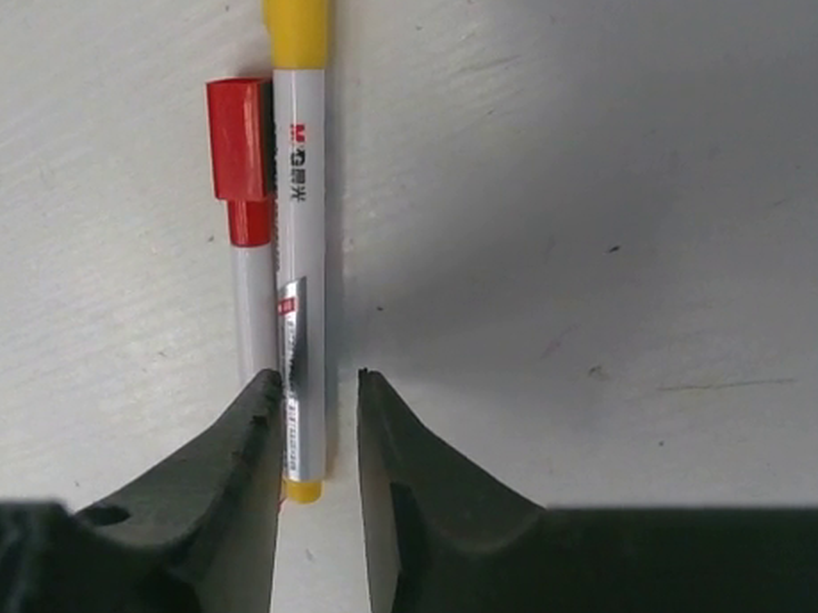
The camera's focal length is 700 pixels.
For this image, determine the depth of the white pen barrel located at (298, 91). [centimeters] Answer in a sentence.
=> Relative to the camera, the white pen barrel located at (298, 91) sits at a depth of 13.3 cm.
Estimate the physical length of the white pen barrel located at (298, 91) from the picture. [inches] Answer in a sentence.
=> In the real world, the longest dimension of the white pen barrel located at (298, 91) is about 3.6 in.
